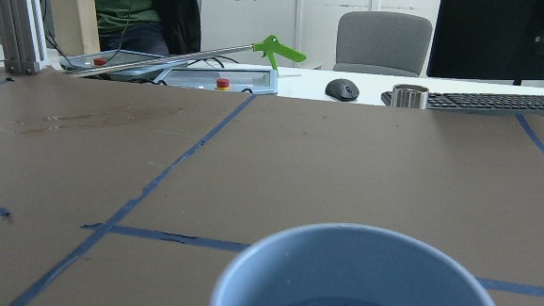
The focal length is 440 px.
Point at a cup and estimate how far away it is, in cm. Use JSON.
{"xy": [323, 291], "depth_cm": 15.5}
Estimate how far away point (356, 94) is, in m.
1.051
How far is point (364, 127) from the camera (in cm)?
57.8
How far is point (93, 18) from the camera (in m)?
1.446
